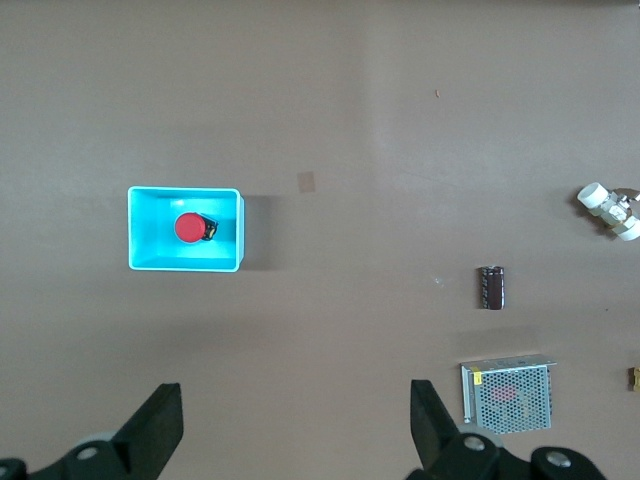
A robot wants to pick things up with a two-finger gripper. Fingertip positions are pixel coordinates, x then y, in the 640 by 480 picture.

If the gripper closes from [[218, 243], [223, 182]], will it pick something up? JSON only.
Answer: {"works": false, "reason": "slips"}

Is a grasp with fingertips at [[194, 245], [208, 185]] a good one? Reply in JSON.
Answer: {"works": false, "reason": "blocked"}

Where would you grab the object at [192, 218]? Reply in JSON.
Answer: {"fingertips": [[194, 204], [199, 248]]}

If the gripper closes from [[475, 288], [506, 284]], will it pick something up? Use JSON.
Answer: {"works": true}

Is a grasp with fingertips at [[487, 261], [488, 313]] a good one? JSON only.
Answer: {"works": true}

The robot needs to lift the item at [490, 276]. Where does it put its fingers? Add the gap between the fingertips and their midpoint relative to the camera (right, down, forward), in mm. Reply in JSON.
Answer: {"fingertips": [[477, 286], [504, 287]], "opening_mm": 42, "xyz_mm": [252, 64, 580]}

